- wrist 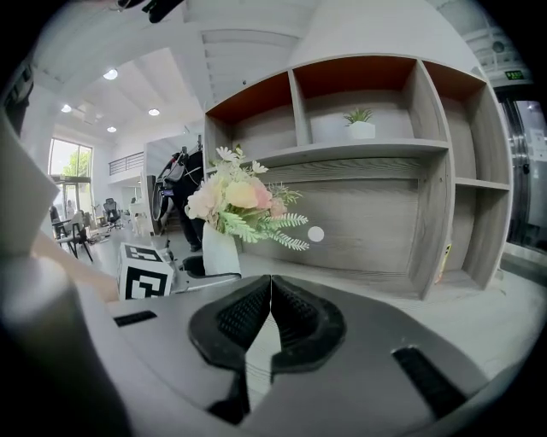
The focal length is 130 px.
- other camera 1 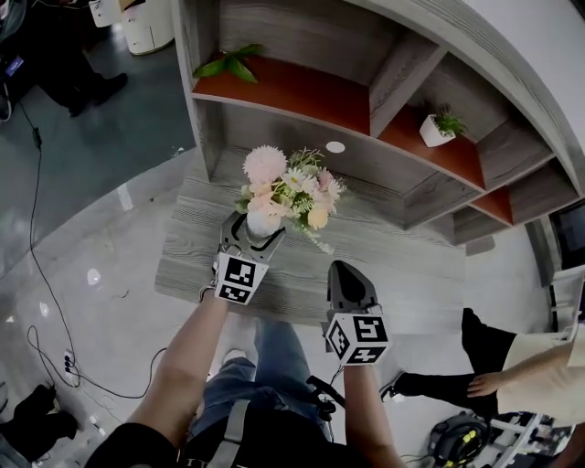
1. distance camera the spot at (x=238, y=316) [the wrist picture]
6.6cm
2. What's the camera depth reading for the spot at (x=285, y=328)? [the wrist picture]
8.3cm
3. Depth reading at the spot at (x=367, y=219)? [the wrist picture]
31.3cm
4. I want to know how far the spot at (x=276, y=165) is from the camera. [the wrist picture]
37.2cm
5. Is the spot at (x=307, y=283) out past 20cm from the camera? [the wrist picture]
No
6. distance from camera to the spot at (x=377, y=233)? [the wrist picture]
30.5cm
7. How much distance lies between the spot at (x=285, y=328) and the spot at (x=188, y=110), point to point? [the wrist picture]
430.9cm
